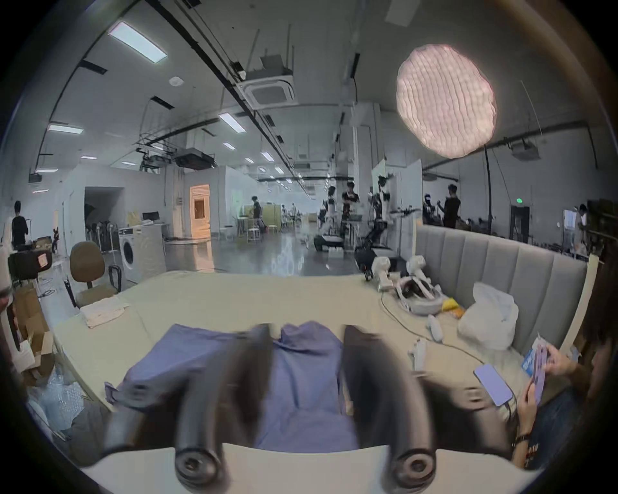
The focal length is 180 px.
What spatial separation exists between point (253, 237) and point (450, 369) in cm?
608.4

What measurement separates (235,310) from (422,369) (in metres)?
0.759

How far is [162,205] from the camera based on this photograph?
5.796 meters

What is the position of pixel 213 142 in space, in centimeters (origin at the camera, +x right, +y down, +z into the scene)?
(-411.6, -449.9, 629.5)

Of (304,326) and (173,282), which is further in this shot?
(173,282)

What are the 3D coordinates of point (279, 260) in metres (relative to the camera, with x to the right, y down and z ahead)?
(-0.594, 0.268, 3.608)

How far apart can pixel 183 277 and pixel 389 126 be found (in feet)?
26.350

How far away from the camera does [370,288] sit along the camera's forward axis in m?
1.007

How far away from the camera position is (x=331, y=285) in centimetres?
106.7

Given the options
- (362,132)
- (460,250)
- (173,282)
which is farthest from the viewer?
(362,132)

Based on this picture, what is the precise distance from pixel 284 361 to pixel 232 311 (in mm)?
397

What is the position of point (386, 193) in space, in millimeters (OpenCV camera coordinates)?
(1134, -790, 2476)

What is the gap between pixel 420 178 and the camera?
233.7 cm

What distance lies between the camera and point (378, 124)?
526.3 cm

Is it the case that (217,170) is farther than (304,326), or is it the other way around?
(217,170)

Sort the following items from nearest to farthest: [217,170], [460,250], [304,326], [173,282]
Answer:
[304,326] < [460,250] < [173,282] < [217,170]

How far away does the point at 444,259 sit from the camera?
82.6 centimetres

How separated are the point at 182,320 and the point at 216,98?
677.7 cm

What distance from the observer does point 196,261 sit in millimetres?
3394

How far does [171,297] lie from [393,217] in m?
2.811

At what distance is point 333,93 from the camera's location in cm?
468.5

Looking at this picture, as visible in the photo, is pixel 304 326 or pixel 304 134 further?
pixel 304 134

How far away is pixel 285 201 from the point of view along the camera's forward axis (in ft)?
24.652
